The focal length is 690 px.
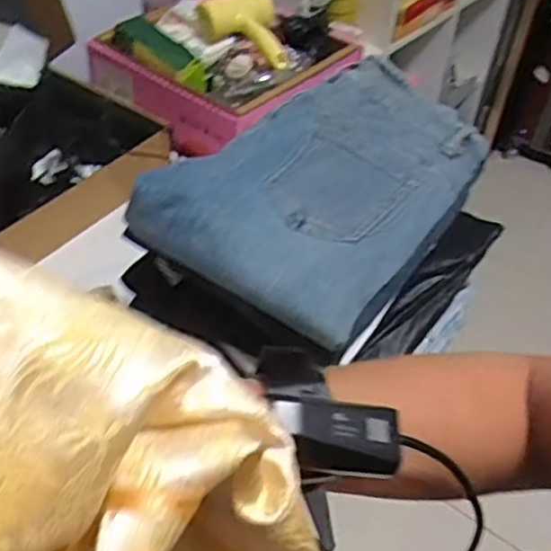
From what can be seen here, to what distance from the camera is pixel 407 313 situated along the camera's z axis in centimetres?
72.9

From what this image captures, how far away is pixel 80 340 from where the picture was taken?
224mm

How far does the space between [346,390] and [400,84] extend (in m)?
0.458

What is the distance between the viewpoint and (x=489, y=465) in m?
0.366

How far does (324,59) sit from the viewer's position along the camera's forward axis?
109.4 centimetres

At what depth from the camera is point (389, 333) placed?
71.8 centimetres

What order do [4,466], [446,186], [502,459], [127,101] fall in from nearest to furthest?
[4,466] < [502,459] < [446,186] < [127,101]

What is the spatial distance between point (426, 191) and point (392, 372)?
0.337 metres

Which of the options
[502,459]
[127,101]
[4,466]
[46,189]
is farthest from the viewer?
[127,101]

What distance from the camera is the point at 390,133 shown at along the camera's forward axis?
689 millimetres

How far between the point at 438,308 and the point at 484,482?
0.382m

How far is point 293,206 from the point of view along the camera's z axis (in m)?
0.626

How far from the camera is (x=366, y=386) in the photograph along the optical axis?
1.217 feet

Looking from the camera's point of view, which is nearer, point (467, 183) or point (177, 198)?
point (177, 198)

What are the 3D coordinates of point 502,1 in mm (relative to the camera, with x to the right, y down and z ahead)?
(638, -773, 1947)

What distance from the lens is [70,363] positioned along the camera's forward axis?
220mm

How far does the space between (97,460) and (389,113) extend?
0.568 metres

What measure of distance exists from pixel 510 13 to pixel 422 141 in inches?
60.14

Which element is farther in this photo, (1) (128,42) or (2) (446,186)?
(1) (128,42)

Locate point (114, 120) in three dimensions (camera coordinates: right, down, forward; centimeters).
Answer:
(-23.6, -22.7, 101.0)

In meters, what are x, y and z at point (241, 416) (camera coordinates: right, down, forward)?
(-0.013, 0.055, 0.269)

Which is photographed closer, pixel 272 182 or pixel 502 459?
pixel 502 459

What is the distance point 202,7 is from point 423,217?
60.0cm
